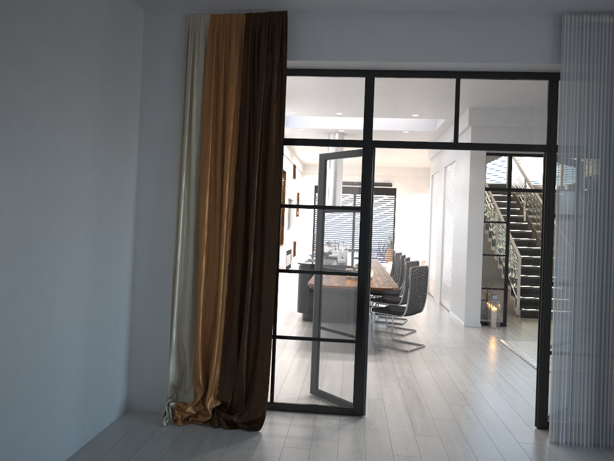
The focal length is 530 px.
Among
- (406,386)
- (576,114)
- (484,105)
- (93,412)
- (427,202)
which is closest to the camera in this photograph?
(93,412)

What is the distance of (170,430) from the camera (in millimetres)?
3721

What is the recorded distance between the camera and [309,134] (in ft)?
13.8

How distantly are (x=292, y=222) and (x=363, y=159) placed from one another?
744mm

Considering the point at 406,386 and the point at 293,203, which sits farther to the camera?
the point at 406,386

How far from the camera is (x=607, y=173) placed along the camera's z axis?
3.75 m

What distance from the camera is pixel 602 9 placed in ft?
12.4

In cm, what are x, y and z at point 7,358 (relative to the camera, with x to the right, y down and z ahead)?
(-148, 70, 262)

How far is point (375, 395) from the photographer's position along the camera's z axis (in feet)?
15.3

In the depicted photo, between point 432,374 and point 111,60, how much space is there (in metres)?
4.12

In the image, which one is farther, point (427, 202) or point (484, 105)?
point (427, 202)

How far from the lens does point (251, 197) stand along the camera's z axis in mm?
3874

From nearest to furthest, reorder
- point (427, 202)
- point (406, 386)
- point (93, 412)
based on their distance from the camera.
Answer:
point (93, 412) → point (406, 386) → point (427, 202)

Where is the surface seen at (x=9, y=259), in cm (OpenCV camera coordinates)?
(-146, 21, 260)

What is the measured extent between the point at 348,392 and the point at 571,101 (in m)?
2.72

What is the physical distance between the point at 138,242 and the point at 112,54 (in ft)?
4.55

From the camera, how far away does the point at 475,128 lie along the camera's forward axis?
13.5ft

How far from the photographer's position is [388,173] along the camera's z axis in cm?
1655

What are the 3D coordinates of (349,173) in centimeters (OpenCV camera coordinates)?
(34, -34, 418)

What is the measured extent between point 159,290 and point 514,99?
3.08 meters

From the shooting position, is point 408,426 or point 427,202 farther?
point 427,202

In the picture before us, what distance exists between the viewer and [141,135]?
4.10 meters

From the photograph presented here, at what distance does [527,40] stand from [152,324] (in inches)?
138
